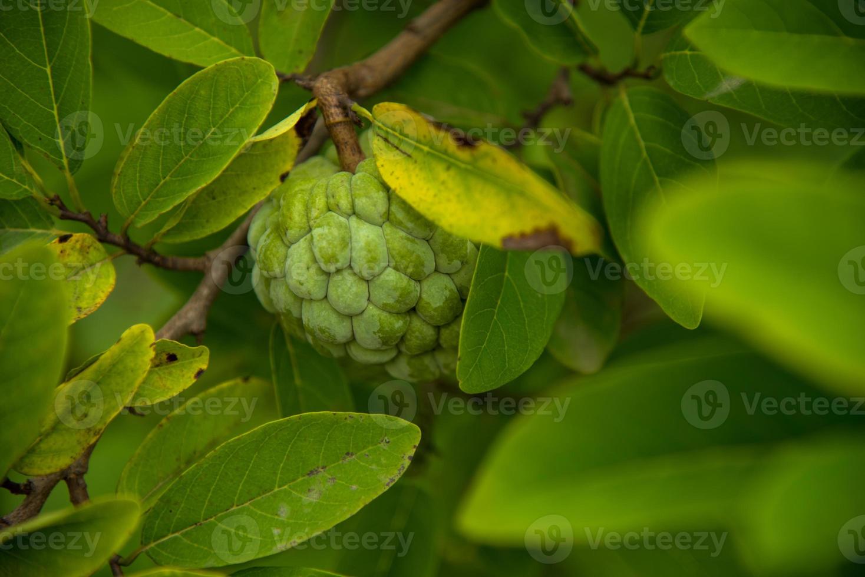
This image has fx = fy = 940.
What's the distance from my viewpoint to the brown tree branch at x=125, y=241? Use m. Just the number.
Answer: 0.341
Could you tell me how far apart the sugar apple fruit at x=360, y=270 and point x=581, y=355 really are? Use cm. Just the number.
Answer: 11.6
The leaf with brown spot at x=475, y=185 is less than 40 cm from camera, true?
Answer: Yes.
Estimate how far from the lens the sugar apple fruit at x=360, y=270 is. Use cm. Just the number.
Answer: 30.8
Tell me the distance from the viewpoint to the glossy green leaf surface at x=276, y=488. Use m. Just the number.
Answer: 0.293
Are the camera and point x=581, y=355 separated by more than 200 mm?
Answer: Yes.
